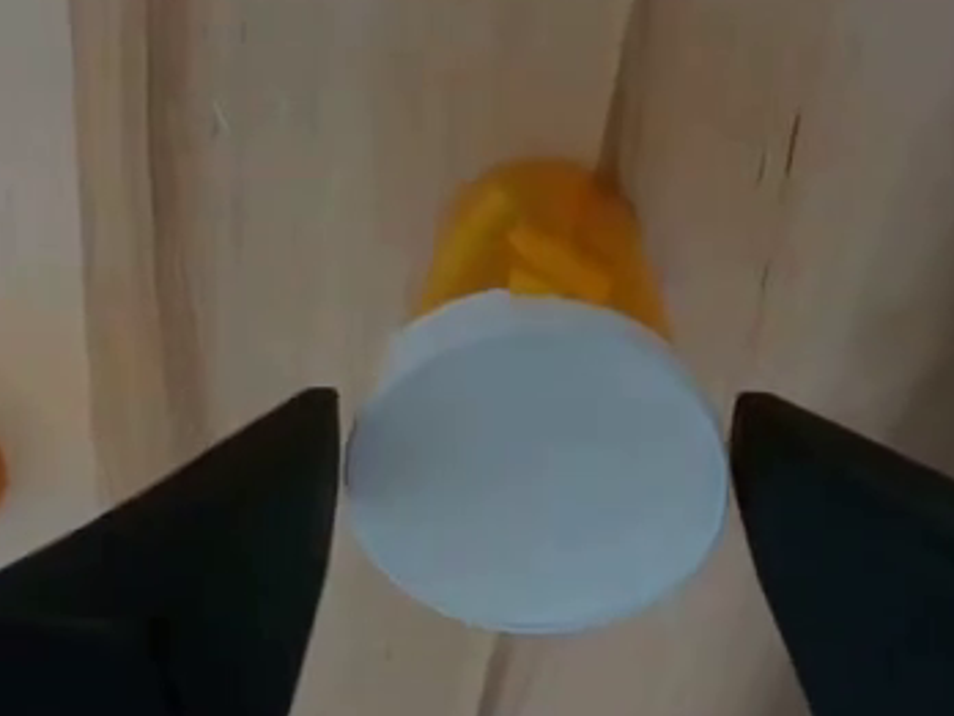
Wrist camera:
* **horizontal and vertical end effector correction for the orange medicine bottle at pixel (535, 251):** Left by 0.0 in, up by 0.5 in.
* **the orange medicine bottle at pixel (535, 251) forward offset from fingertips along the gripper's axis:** 1.4 in.
